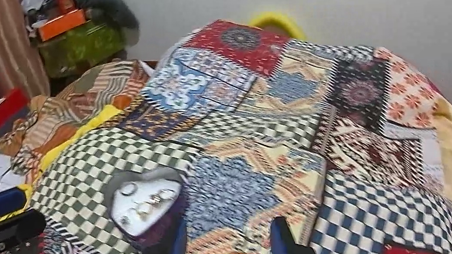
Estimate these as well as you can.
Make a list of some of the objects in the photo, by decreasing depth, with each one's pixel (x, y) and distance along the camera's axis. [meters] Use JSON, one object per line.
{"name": "yellow round object", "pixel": [276, 21], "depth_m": 1.232}
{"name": "orange box", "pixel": [59, 25], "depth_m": 1.163}
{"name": "heart-shaped jewelry box", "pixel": [145, 206], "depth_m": 0.297}

